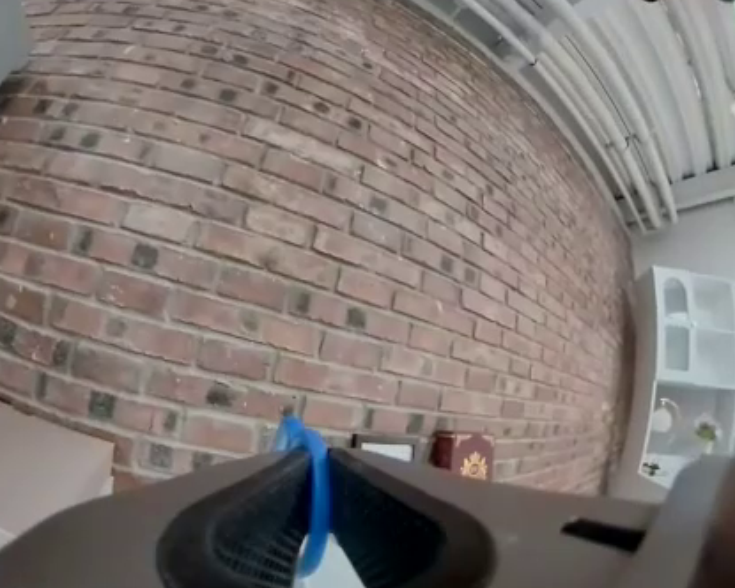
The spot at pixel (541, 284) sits 0.852 m from the camera.
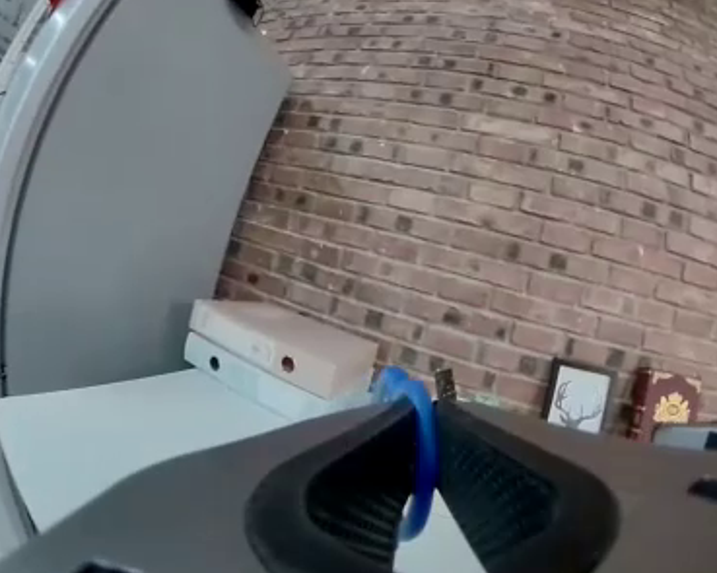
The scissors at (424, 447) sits 0.105 m from the camera.
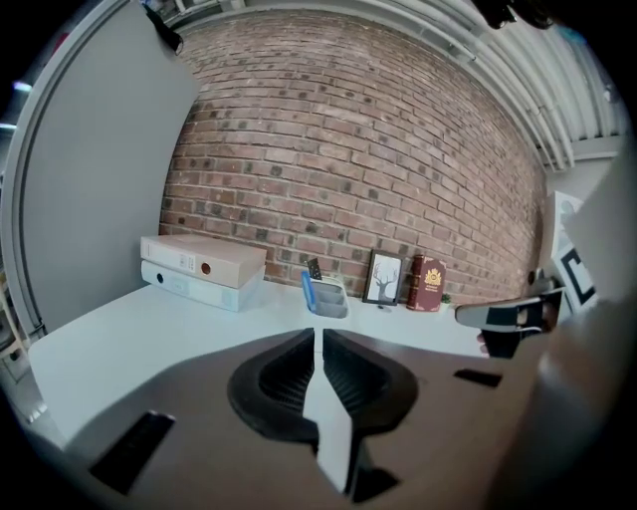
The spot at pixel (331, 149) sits 0.487 m from the camera.
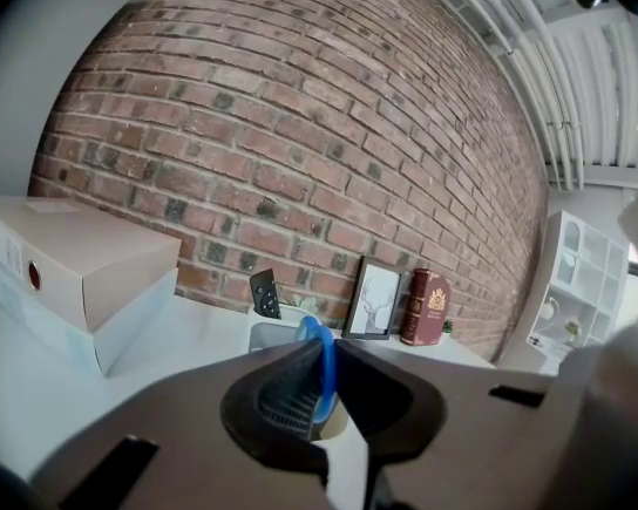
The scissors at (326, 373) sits 0.100 m from the camera.
